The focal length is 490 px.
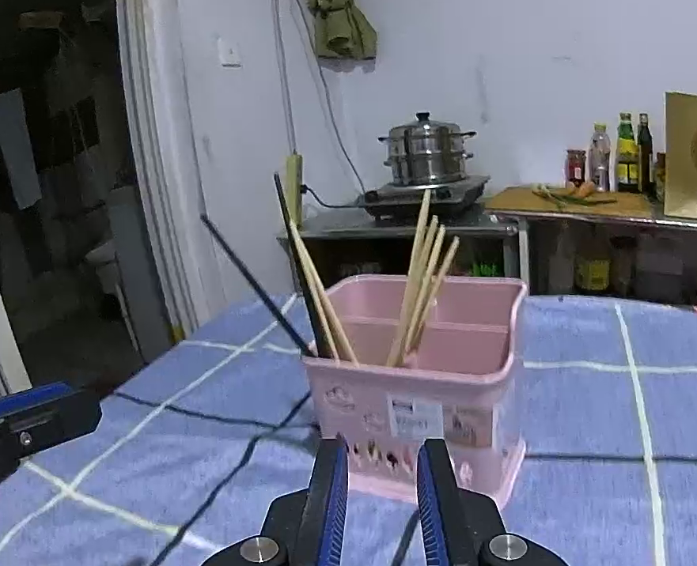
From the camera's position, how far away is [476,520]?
0.280 feet

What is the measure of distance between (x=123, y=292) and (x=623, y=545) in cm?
244.7

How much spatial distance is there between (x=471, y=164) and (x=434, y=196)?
1.416 feet

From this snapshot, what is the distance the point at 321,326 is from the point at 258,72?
4.222 ft

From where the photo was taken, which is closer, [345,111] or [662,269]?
[662,269]

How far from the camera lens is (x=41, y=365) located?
2.52 m

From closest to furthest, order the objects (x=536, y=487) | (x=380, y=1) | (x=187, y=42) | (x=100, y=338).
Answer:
(x=536, y=487) < (x=187, y=42) < (x=380, y=1) < (x=100, y=338)

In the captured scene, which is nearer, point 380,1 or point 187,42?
point 187,42

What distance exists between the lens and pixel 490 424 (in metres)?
0.28

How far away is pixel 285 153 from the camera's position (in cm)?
153.6

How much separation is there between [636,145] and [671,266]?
0.39 m

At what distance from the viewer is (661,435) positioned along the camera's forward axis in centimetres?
33.1

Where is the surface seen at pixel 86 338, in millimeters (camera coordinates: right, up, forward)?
(-1716, -323, 2843)

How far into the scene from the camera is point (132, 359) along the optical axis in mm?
2411

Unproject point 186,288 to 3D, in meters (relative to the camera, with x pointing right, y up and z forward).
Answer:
(-0.474, -0.008, 1.371)

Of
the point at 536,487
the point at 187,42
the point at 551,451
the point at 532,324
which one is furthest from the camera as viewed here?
the point at 187,42

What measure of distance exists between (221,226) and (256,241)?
5.76 inches

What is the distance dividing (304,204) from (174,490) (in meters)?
1.34

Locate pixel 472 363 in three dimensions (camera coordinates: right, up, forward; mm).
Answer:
(85, -54, 322)

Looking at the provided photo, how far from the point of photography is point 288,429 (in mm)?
431

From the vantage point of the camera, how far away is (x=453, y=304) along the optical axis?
368 millimetres

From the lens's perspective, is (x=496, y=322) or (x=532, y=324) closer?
(x=496, y=322)

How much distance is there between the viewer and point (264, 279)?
4.968 feet
